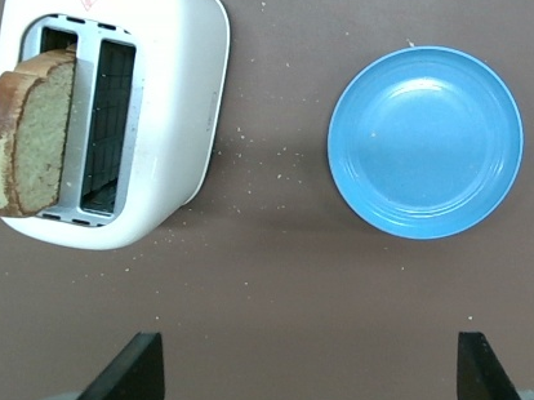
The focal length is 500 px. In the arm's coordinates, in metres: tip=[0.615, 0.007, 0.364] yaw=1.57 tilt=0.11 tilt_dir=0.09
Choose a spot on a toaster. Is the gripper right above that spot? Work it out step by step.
Toaster: at (148, 31)
Spot straight below the gripper: (329, 147)
Gap right in the image ~ -0.122 m
Gap up in the image ~ 0.110 m
Image right, in the arm's axes = (cos(yaw), sin(yaw)) = (cos(1.57), sin(1.57)) = (0.001, 1.000)
Image up, in the arm's axes = (-sin(yaw), cos(yaw)) = (-1.000, 0.001)
Move = gap right * image right + gap up * image up = -0.122 * (0.001, 1.000) + 0.110 * (-1.000, 0.001) = (-0.110, -0.122) m
New position = tip + move = (0.615, 0.007) + (-0.110, -0.122) = (0.505, -0.115) m
Length of the move = sqrt((-0.110)**2 + (-0.122)**2) = 0.164 m
Lined up (within 0.02 m)? 0.164 >= 0.02, so no
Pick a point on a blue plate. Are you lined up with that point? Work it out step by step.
Blue plate: at (426, 125)
Spot straight below the gripper: (329, 147)
Gap right in the image ~ 0.100 m
Gap up in the image ~ 0.017 m
Image right, in the arm's axes = (cos(yaw), sin(yaw)) = (cos(1.57), sin(1.57)) = (0.001, 1.000)
Image up, in the arm's axes = (-sin(yaw), cos(yaw)) = (-1.000, 0.001)
Move = gap right * image right + gap up * image up = 0.100 * (0.001, 1.000) + 0.017 * (-1.000, 0.001) = (-0.017, 0.100) m
New position = tip + move = (0.615, 0.007) + (-0.017, 0.100) = (0.598, 0.107) m
Length of the move = sqrt((-0.017)**2 + 0.100**2) = 0.101 m
Lined up (within 0.02 m)? 0.101 >= 0.02, so no
